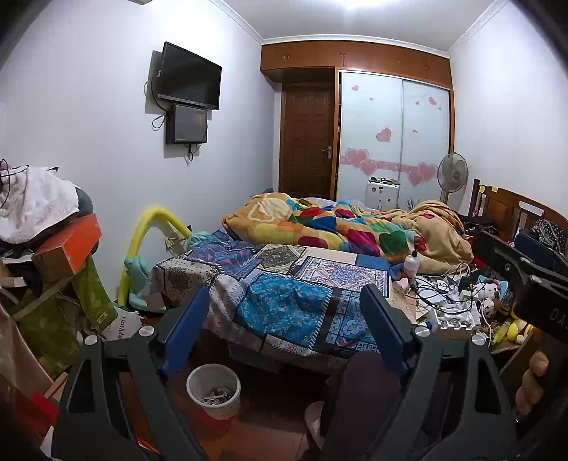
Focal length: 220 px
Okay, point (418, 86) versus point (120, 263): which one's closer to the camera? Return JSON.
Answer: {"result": "point (120, 263)"}
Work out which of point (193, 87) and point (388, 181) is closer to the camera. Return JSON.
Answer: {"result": "point (193, 87)"}
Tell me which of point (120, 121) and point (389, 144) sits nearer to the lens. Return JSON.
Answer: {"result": "point (120, 121)"}
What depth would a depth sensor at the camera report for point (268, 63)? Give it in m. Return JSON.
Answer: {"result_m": 2.3}
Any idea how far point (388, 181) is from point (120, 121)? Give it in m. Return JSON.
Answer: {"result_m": 2.4}
